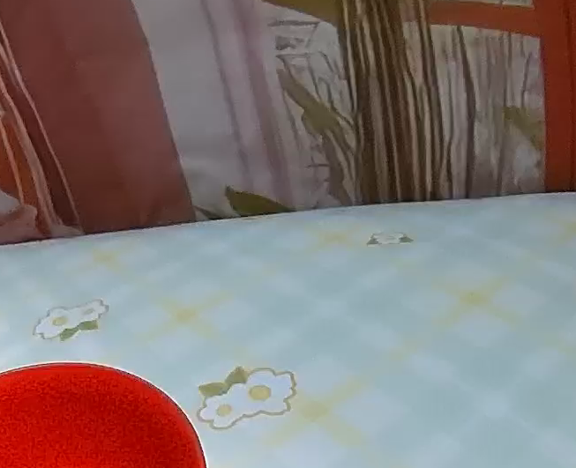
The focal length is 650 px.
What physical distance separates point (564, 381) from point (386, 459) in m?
0.093

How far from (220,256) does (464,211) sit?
0.533 feet

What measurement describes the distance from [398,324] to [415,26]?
0.758 feet

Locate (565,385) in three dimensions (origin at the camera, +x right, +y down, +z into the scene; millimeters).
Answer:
(125, 59, 271)

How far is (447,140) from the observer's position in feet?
1.586

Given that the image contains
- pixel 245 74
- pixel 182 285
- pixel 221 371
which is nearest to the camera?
pixel 221 371

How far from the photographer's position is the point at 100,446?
0.178 meters

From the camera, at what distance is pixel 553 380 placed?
27.5 cm

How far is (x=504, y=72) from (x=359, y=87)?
0.348ft

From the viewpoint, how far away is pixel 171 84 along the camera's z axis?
1.646 feet

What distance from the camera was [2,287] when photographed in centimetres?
42.9

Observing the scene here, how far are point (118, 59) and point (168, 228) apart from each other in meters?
0.143

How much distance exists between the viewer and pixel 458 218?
41.8 cm

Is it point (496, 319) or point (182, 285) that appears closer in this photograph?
point (496, 319)

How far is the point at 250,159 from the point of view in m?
0.528

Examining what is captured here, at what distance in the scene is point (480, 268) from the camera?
1.181ft

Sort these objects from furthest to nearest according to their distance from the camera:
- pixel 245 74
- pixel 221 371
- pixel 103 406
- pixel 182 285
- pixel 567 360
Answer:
1. pixel 245 74
2. pixel 182 285
3. pixel 221 371
4. pixel 567 360
5. pixel 103 406

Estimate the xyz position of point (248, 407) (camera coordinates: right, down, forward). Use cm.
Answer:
(-1.7, 7.7, 28.8)

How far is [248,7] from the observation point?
1.519 ft

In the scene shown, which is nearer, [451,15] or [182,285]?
[182,285]

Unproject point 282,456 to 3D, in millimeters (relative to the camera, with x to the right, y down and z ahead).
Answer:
(-1, 90, 261)

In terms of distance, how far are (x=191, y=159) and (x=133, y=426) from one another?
0.381 m
